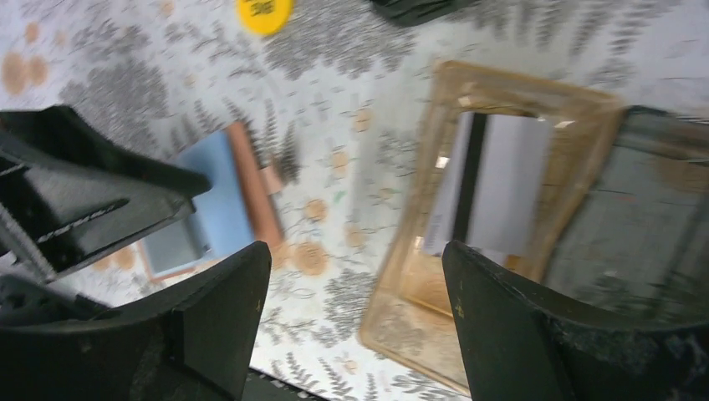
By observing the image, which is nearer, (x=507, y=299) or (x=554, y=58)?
(x=507, y=299)

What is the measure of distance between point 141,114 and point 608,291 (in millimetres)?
397

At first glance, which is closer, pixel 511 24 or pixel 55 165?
pixel 55 165

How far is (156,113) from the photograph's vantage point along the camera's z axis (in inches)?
12.91

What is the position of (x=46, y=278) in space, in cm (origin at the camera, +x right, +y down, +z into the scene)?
(-17.2, 4.1, 19.8)

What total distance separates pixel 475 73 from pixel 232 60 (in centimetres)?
19.0

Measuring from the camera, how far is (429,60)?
23.9cm

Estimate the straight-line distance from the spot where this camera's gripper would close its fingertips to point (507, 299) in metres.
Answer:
0.074

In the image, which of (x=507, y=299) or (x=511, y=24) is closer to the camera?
(x=507, y=299)

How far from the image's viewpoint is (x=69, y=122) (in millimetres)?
258

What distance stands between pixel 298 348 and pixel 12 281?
37.6cm

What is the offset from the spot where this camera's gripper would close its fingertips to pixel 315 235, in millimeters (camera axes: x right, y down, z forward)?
(-32, 6, 135)

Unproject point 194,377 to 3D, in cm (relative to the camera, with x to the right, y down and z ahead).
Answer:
(-3.8, 4.0, 8.2)

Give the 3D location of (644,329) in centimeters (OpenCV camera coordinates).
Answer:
(3.6, 1.6, 4.4)

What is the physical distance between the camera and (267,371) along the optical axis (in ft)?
1.041

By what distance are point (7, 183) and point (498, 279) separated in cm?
24.2

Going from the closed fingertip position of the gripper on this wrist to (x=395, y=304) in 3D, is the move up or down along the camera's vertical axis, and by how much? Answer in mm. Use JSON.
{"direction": "down", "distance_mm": 56}

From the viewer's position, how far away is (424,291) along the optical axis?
0.257 meters

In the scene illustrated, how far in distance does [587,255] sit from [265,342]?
256 mm

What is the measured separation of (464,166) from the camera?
23.5 cm

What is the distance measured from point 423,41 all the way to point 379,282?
0.172 m

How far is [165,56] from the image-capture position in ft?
1.039

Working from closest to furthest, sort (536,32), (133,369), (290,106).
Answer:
(133,369)
(536,32)
(290,106)

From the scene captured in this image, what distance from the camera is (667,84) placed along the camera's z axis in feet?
0.643

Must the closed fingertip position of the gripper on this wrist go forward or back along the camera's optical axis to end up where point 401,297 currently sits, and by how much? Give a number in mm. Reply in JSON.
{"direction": "forward", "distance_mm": 115}

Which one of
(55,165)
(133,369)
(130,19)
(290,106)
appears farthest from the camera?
(130,19)

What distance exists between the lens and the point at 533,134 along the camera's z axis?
0.218m
